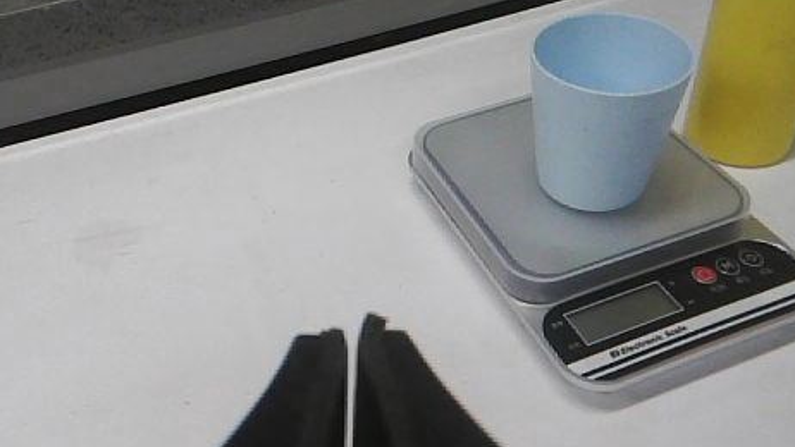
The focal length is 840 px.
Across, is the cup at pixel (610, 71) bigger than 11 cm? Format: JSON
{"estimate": false}
